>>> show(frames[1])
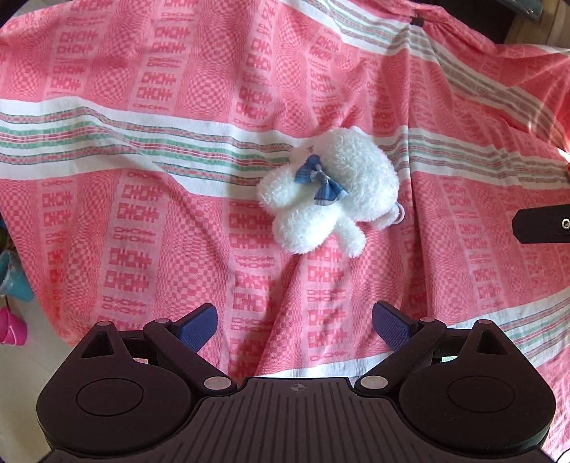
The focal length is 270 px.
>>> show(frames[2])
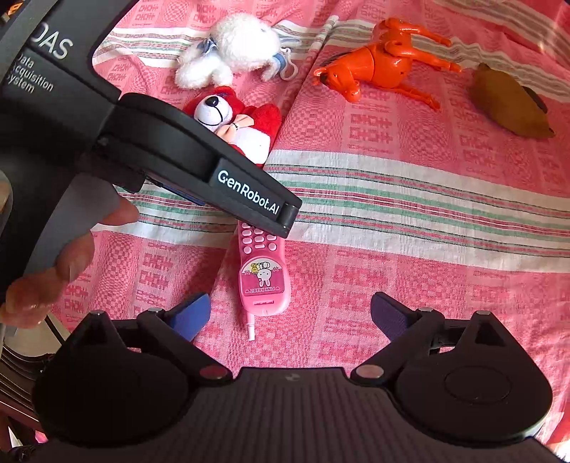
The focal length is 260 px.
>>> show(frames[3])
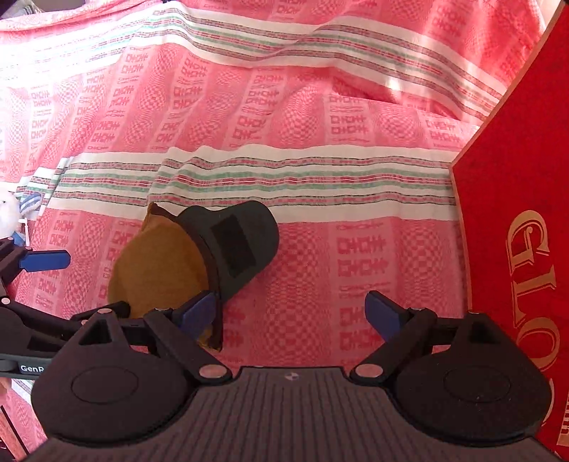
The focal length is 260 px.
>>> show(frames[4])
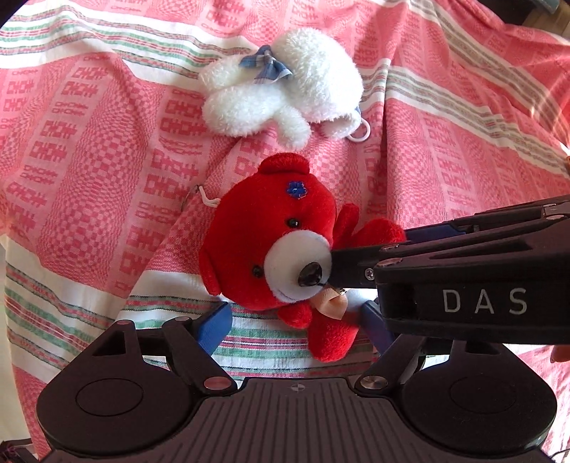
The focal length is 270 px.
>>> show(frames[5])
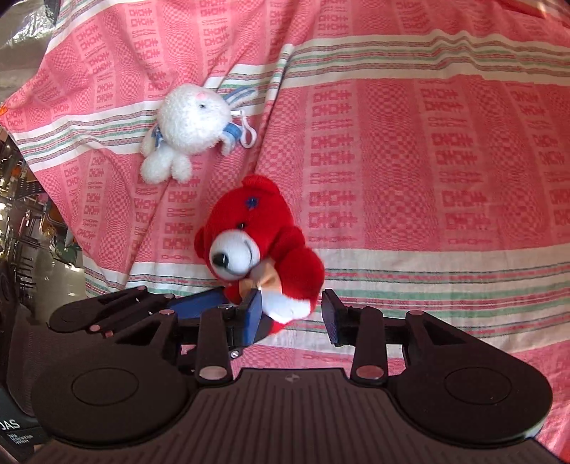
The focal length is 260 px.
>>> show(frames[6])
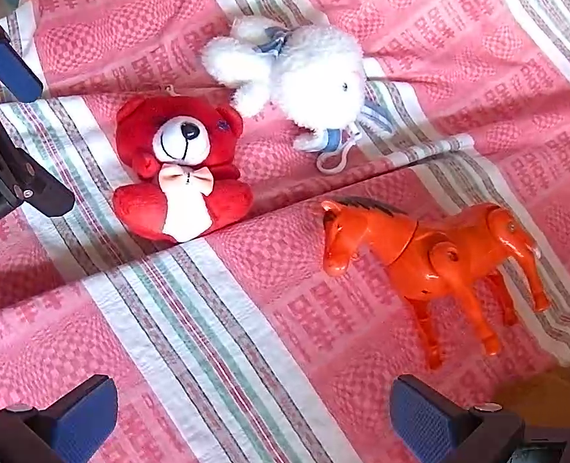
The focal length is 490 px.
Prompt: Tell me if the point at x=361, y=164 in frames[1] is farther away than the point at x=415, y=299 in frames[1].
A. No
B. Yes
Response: A. No

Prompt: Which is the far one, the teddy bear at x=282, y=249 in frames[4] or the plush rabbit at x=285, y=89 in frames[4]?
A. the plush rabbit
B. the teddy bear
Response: A. the plush rabbit

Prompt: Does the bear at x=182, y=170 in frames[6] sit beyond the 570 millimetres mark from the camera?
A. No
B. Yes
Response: A. No

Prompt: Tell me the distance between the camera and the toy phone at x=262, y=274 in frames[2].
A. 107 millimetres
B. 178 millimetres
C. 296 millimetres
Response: B. 178 millimetres

